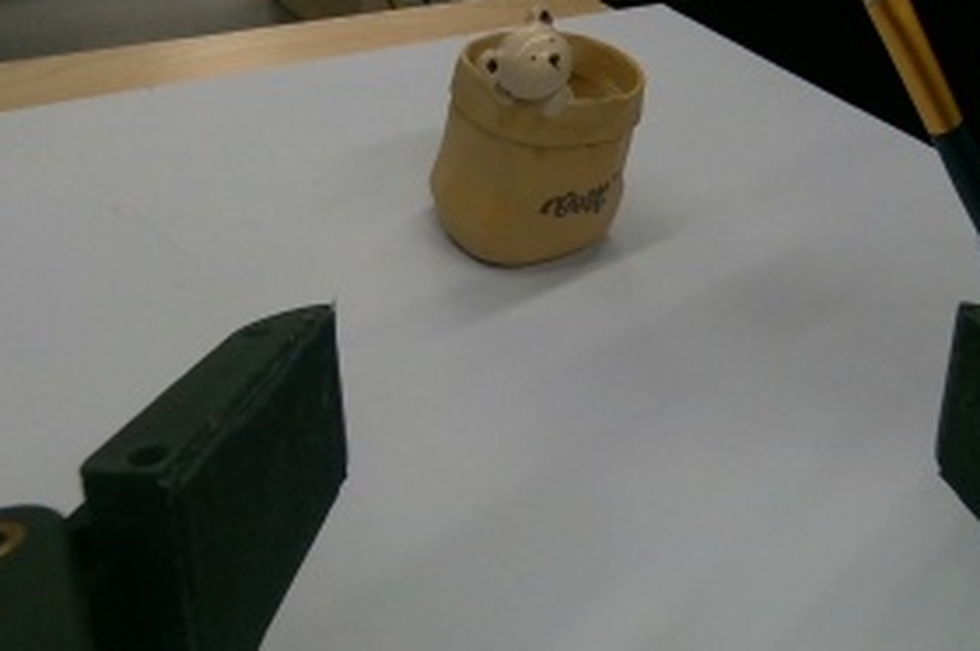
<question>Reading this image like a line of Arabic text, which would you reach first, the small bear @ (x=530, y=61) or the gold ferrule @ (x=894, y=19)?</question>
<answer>the gold ferrule</answer>
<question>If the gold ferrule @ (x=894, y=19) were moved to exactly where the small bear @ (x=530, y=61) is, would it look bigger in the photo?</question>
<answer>no</answer>
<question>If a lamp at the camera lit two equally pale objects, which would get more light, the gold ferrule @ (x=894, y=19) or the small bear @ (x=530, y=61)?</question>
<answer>the gold ferrule</answer>
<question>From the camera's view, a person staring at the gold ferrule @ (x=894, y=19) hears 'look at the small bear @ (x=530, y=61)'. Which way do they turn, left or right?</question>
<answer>left</answer>
